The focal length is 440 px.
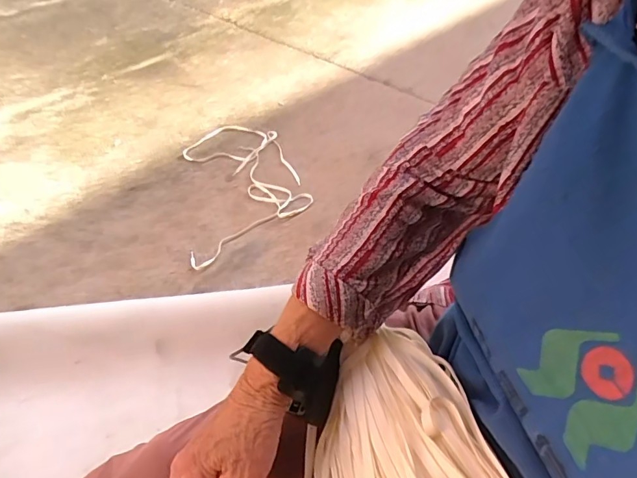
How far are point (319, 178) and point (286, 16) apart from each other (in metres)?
1.565

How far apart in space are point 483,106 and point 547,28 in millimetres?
52

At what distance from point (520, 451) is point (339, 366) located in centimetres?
14.0

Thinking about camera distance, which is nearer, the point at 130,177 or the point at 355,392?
the point at 355,392

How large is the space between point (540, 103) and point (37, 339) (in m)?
0.897

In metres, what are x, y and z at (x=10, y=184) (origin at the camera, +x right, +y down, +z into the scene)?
(-0.948, -0.169, 1.328)

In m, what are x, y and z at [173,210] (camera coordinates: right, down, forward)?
(-0.378, -0.074, 1.142)

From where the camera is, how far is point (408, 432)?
1.073 feet

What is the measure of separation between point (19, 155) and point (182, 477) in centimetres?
153.0

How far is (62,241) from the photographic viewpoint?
1101 mm

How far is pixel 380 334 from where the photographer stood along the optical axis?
0.379 metres

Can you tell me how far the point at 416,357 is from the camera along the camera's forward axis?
1.198 ft

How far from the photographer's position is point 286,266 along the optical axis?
3.251 ft

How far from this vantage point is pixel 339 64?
1818mm

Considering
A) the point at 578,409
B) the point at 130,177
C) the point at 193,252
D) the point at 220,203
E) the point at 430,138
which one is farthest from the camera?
the point at 130,177

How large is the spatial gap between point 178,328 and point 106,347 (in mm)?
136

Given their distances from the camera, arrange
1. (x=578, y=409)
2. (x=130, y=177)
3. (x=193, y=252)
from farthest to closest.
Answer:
(x=130, y=177)
(x=193, y=252)
(x=578, y=409)

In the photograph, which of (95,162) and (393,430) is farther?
(95,162)

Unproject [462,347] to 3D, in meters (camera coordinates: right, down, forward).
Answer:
(0.117, 0.089, 0.369)

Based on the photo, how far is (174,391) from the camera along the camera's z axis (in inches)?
30.10

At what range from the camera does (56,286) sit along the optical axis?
989mm

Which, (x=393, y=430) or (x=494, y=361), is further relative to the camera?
(x=393, y=430)

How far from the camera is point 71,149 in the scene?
1.472 metres
